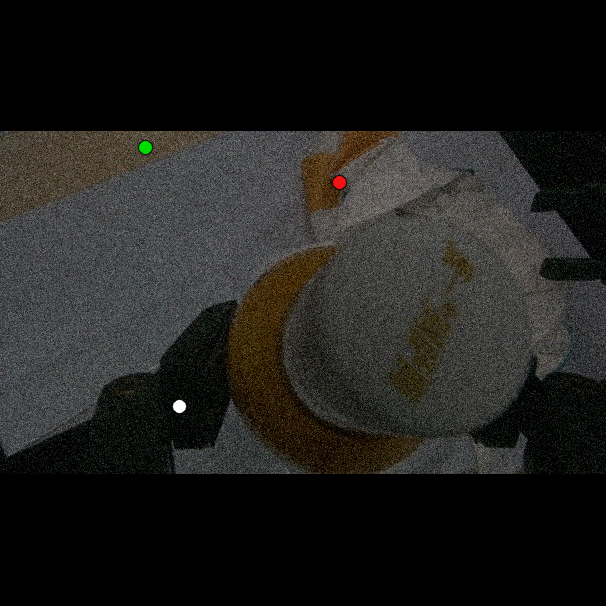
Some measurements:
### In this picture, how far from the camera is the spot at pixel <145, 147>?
33.9 cm

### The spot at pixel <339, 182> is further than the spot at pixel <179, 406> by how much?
23.2 cm

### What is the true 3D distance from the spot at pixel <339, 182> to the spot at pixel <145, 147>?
22.0 cm

